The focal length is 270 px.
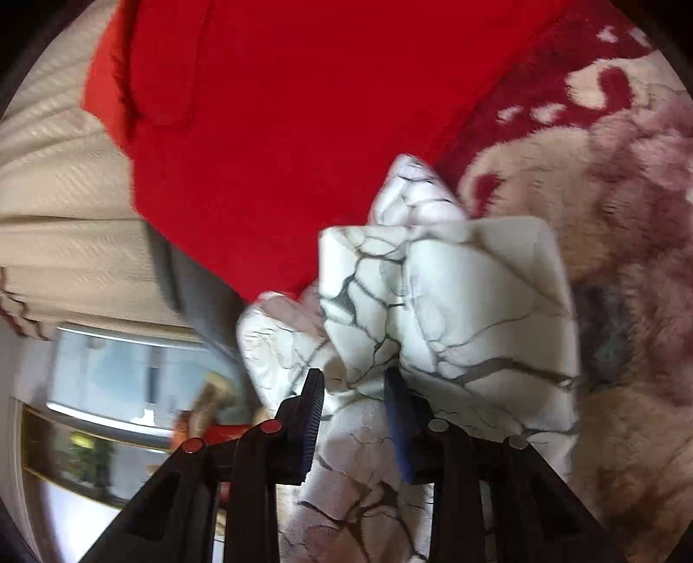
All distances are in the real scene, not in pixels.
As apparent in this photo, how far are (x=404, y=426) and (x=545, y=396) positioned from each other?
2.28 inches

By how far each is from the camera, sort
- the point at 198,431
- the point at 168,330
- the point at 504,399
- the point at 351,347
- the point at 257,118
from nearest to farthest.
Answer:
the point at 504,399, the point at 351,347, the point at 257,118, the point at 198,431, the point at 168,330

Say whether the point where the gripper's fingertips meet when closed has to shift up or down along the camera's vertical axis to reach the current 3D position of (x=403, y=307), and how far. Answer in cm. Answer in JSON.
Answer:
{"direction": "up", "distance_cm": 3.4}

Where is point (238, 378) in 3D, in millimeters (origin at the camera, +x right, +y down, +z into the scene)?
(-427, 288, 925)

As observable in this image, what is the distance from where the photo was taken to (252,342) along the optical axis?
0.176 metres

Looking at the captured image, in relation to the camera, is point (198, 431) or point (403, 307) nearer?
point (403, 307)

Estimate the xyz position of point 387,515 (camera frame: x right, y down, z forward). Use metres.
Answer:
(0.017, 0.098, 0.094)

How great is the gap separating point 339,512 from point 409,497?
0.105 feet

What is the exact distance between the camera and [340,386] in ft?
0.442

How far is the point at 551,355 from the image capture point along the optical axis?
0.078 m

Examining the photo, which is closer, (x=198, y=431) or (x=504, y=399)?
(x=504, y=399)

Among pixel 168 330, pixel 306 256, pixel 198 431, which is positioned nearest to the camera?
pixel 306 256

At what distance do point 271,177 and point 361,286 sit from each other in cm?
20.5

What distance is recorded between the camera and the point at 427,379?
0.111m

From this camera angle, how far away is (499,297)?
8.7 centimetres

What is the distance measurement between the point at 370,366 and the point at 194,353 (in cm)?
129.9

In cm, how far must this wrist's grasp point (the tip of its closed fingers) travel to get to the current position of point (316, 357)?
2.6

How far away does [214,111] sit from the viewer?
0.222 meters

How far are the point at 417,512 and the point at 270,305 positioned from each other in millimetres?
151

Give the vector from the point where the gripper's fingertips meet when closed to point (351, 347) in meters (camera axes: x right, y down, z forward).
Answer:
(-0.001, -0.015, 0.001)

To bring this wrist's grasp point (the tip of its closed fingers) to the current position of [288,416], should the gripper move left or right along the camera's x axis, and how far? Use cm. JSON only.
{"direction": "left", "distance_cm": 2.5}

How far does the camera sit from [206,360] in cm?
115.9

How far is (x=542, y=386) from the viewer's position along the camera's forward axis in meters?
0.081

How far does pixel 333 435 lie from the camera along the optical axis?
122mm

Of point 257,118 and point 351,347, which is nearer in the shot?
point 351,347

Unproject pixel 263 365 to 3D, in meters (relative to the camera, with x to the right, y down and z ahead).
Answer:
(-0.059, 0.043, 0.171)
